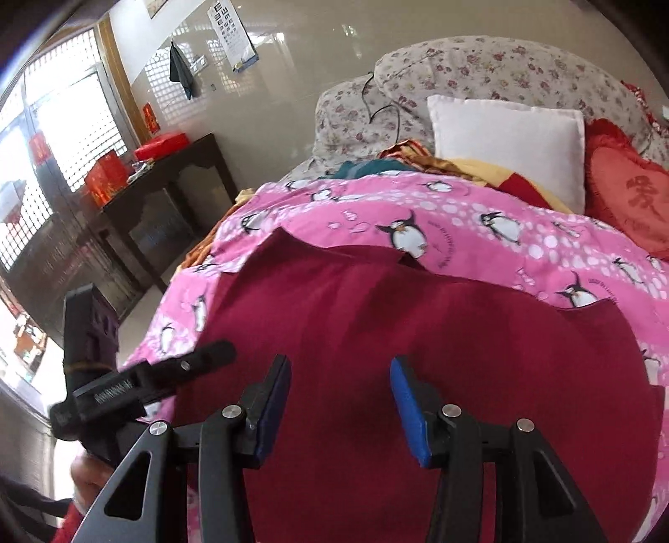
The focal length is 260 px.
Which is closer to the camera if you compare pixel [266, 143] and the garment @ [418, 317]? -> The garment @ [418, 317] is nearer.
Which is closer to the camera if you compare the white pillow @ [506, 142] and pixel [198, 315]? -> Pixel [198, 315] is nearer.
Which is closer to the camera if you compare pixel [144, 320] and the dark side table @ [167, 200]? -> Pixel [144, 320] is nearer.
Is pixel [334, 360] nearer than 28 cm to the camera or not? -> Yes
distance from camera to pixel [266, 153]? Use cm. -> Estimated at 124.0 cm.
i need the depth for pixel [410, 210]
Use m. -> Close to 0.243 m.
